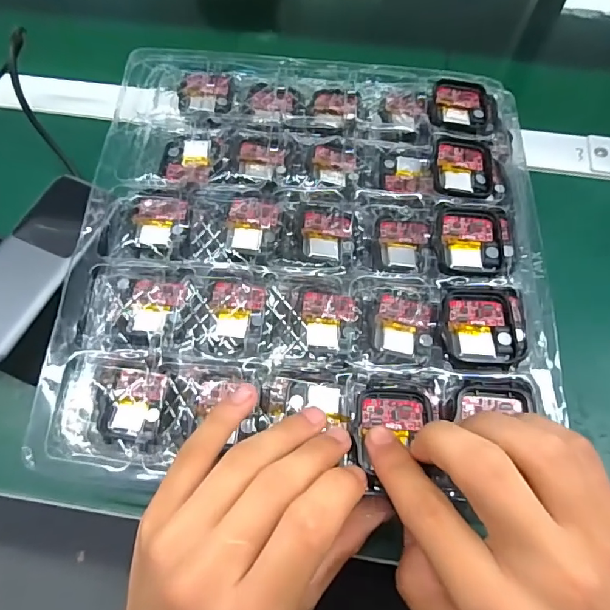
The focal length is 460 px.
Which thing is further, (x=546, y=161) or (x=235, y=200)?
(x=546, y=161)

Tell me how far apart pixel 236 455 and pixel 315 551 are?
0.06 meters

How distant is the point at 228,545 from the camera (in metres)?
0.17

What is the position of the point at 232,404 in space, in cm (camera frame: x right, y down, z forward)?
(-3.4, 4.7, 21.8)

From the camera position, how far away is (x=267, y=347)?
0.825ft

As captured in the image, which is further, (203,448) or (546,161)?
(546,161)

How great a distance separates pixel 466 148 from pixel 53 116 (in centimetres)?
30.4

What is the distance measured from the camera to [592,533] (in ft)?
0.56

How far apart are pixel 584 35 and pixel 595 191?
1.466 feet

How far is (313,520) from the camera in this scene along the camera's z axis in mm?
167

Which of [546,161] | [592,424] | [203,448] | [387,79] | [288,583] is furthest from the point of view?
[546,161]

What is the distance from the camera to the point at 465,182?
0.29m

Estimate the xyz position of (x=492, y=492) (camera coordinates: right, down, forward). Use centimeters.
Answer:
(6.7, 6.7, 16.5)

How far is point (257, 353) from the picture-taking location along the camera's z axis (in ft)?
0.82

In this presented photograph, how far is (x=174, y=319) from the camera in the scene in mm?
259

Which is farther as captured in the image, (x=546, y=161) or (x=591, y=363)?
(x=546, y=161)

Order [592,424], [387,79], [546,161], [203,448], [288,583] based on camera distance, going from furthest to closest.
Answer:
[546,161], [387,79], [592,424], [203,448], [288,583]

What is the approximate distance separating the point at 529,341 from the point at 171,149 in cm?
26.1

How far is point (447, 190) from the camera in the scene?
0.29 meters

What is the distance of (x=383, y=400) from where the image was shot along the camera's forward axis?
0.23 m

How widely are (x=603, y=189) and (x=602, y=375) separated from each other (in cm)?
16.3

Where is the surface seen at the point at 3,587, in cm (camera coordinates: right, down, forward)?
(-66.5, 62.4, 101.9)

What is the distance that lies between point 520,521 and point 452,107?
0.868ft
